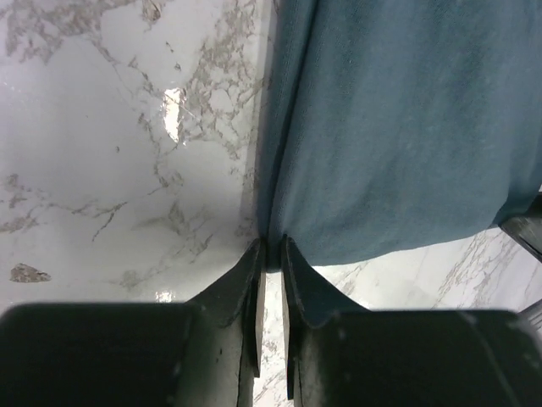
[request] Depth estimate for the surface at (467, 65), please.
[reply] ~171 millimetres
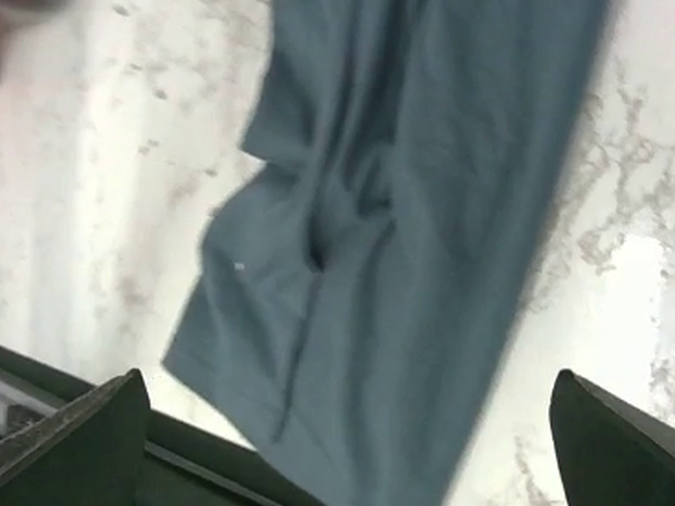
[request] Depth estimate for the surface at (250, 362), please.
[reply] ~422 millimetres
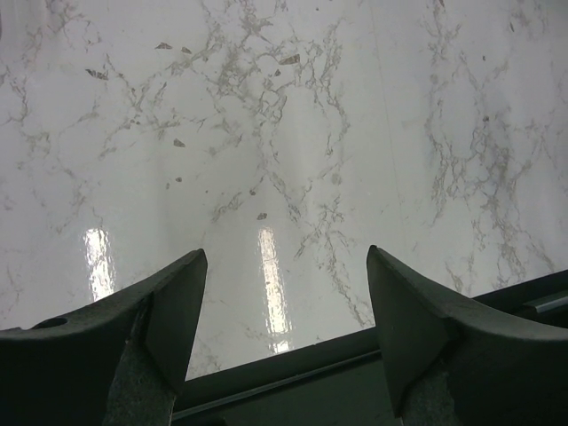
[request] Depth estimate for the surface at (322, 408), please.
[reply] ~356 millimetres
